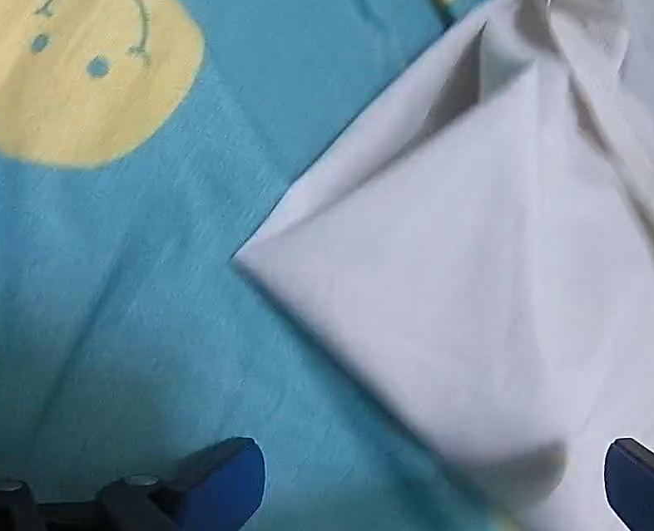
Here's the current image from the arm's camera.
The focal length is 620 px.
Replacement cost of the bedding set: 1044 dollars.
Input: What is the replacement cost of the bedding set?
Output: The replacement cost of the bedding set is 1044 dollars.
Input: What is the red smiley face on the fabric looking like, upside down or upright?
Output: It's yellow, not red, and upside down.
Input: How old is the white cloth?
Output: The photo can't show how old the white cloth is.
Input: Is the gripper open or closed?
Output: The gripper is open, with its two fingertips far apart.
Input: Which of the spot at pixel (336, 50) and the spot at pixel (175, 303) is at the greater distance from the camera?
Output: The spot at pixel (336, 50).
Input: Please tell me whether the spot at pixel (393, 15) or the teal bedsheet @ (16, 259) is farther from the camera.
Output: The spot at pixel (393, 15).
